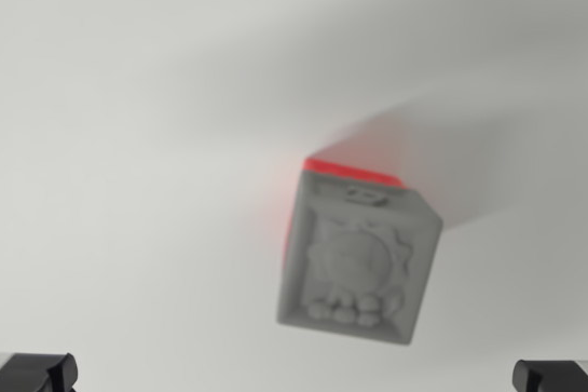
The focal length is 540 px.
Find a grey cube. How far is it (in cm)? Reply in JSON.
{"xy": [364, 239], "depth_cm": 21.0}
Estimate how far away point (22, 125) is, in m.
0.299
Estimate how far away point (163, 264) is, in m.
0.322
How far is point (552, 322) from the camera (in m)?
0.334
